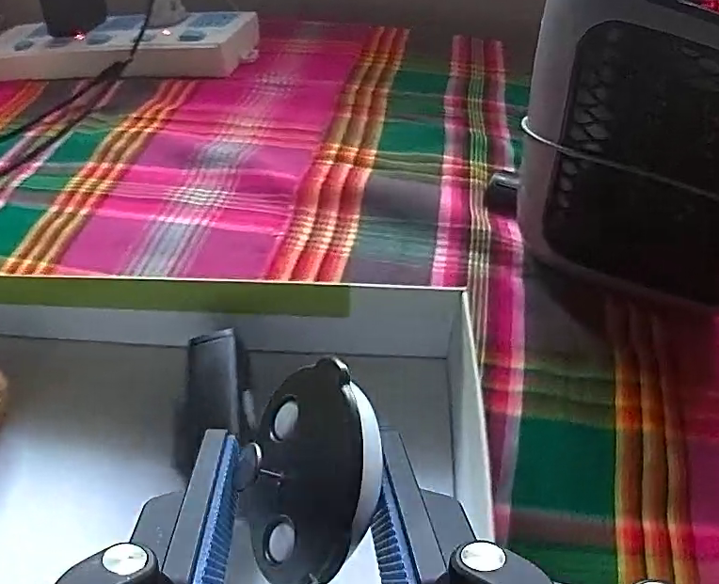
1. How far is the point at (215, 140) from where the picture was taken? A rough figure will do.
313 millimetres
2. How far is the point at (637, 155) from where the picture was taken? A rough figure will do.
186 millimetres
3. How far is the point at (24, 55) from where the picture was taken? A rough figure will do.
387 millimetres
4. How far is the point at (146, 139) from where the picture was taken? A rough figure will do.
314 millimetres
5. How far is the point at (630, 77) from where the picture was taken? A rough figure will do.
171 millimetres
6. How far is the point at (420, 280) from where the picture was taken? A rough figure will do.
238 millimetres
